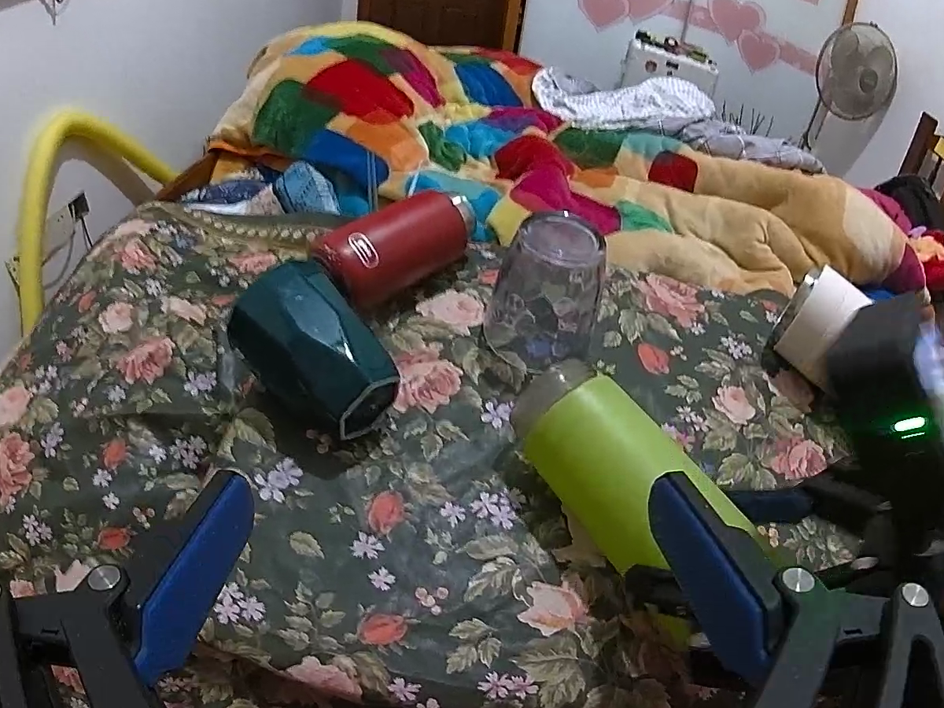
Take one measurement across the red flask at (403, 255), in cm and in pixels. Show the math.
Real size ≈ 5.8 cm
Opposite edges: (377, 211), (419, 280)
Size in pixels = √((419 − 377)² + (280 − 211)²) = 81 px
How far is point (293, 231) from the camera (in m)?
0.567
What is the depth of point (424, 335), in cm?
33.3
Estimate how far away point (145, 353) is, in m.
0.333
